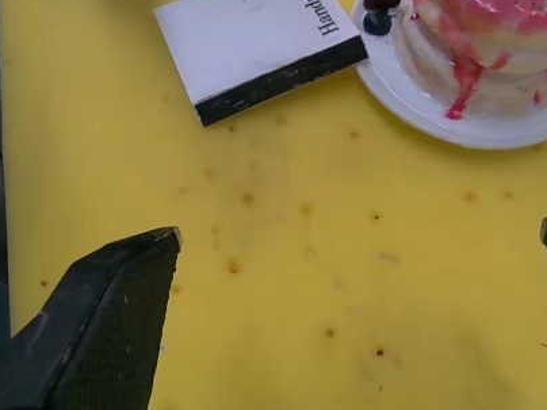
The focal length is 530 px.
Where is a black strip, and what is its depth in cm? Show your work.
Location: (348, 52)
Opposite edges: (199, 115), (363, 46)
Size in pixels = sqrt((363 - 199)^2 + (115 - 46)^2) = 178 px
True size ≈ 8.3 cm
Depth = focal length * true size / size in pixels = 530 * 8.3 / 178 = 24.7 cm
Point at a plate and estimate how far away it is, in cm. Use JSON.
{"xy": [383, 75], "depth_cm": 24.7}
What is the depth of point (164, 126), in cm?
23.7
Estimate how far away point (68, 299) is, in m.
0.070
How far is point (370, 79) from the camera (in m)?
0.247
